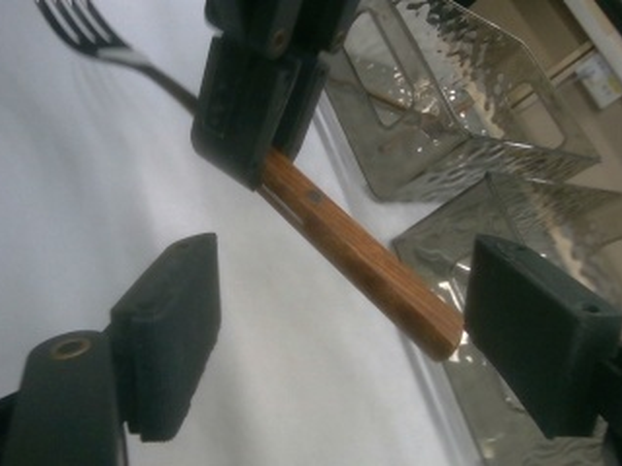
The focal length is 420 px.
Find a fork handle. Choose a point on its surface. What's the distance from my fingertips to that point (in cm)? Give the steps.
Where the fingertips would meet: pixel (338, 257), depth ≈ 11.2 cm
Fork handle: pixel (370, 266), depth ≈ 12.5 cm
Ahead = object depth − fingertip depth = 12.5 − 11.2 = 1.3 cm
Right of the fingertips ≈ 1.1 cm
Down from the fingertips ≈ 0.3 cm
Total distance = √(ahead² + right² + down²) = √(1.3² + 1.1² + 0.3²) = 1.7 cm
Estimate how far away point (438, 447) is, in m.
0.216
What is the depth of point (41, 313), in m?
0.143
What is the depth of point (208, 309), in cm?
8.8
